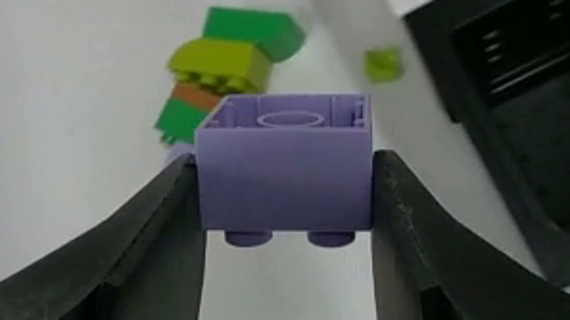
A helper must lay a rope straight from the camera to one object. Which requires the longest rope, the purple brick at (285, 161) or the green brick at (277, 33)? the green brick
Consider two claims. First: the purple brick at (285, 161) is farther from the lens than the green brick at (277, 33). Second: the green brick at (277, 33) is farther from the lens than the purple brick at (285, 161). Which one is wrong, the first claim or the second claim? the first claim
